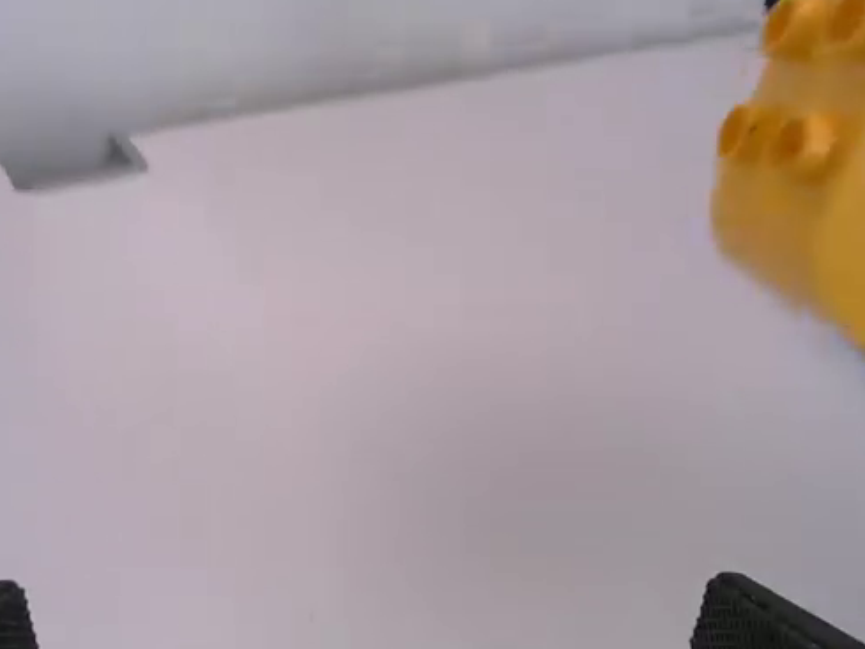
### left or right of the jaws: the yellow block at <825, 145>
Should be right.

### What's the image-vertical offset of the yellow block at <825, 145> from the gripper's line in the wrist camera? No need to be exact.
The yellow block at <825, 145> is 6 cm up.

### how far do I still have to push forward to be even with the yellow block at <825, 145>
No need to be exact.
The yellow block at <825, 145>: 3 cm.

